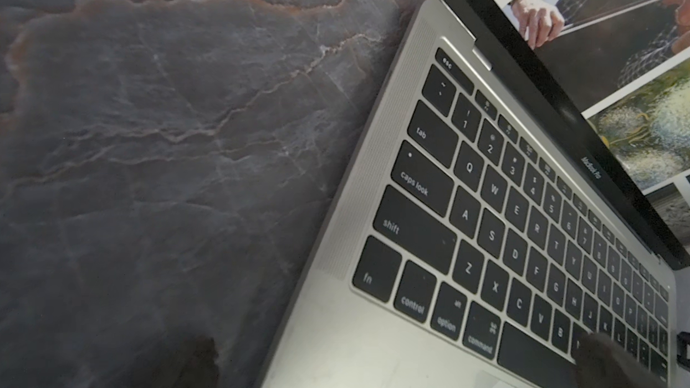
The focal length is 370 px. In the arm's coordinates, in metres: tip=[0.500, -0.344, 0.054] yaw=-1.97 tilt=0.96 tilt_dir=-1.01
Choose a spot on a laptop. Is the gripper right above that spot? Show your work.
Laptop: at (495, 244)
Where the gripper would land: (332, 339)
Error right in the picture ~ 0.082 m
Error up in the picture ~ 0.028 m
Picture right, in the arm's axes = (cos(yaw), sin(yaw)) = (cos(-1.97), sin(-1.97)) = (-0.389, -0.921)
Picture up, in the arm's axes = (-sin(yaw), cos(yaw)) = (0.921, -0.389)
Move = error right * picture right + error up * picture up = 0.082 * (-0.389, -0.921) + 0.028 * (0.921, -0.389) = (-0.006, -0.086) m
New position = tip + move = (0.500, -0.344) + (-0.006, -0.086) = (0.494, -0.430) m
Distance to move = sqrt((-0.006)**2 + (-0.086)**2) = 0.086 m
Lined up (within 0.02 m)? 0.086 >= 0.02, so no
